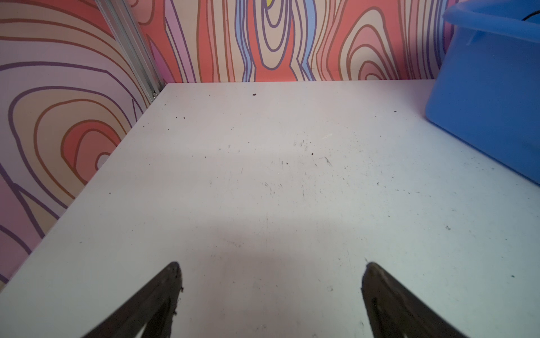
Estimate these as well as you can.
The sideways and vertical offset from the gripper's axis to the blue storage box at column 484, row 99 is 24.3 cm to the right and 5.5 cm up.
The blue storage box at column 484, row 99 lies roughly 29.6 cm from the fingertips.
